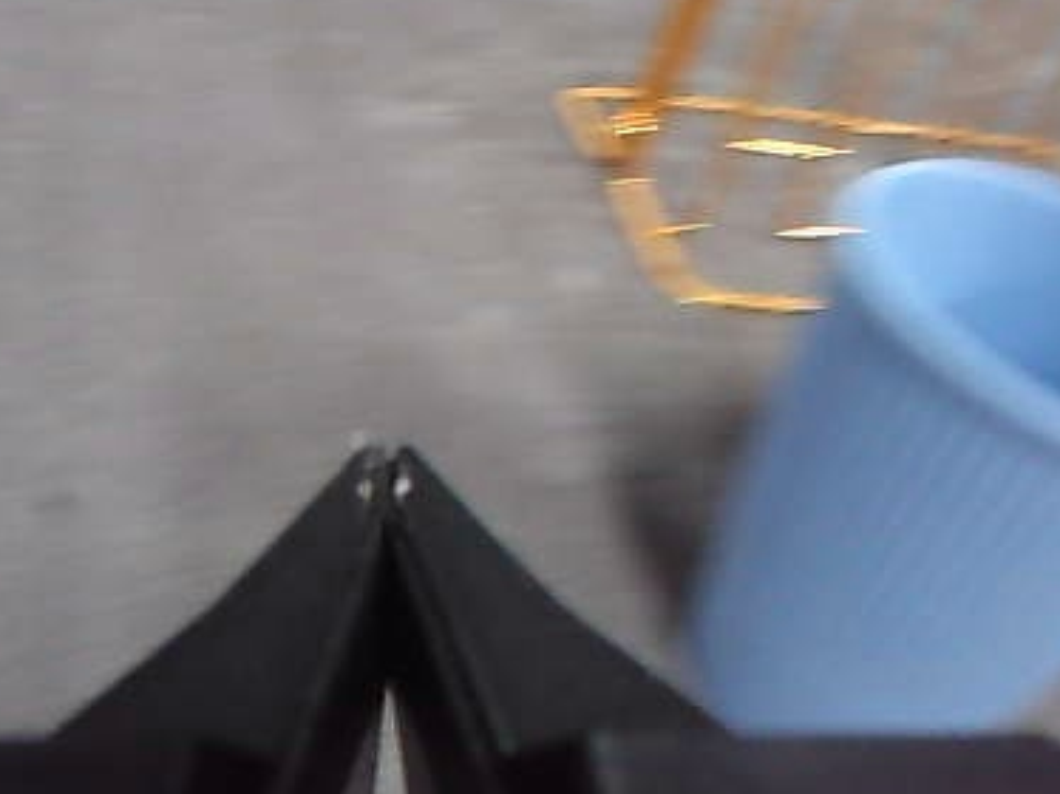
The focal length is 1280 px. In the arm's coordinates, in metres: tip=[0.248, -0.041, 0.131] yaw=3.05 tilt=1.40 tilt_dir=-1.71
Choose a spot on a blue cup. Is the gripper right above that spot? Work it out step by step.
Blue cup: at (990, 455)
Spot straight below the gripper: below the picture
Offset right in the picture ≈ 0.101 m
Offset up in the picture ≈ 0.053 m
Picture right, in the arm's axes = (cos(yaw), sin(yaw)) = (cos(3.05), sin(3.05)) = (-0.996, 0.091)
Picture up, in the arm's axes = (-sin(yaw), cos(yaw)) = (-0.091, -0.996)
Move = offset right * picture right + offset up * picture up = 0.101 * (-0.996, 0.091) + 0.053 * (-0.091, -0.996) = (-0.105, -0.044) m
Target = tip + move = (0.248, -0.041) + (-0.105, -0.044) = (0.143, -0.085) m
Length of the move = sqrt((-0.105)^2 + (-0.044)^2) = 0.114 m
Lined up (within 0.02 m)? 0.114 >= 0.02, so no
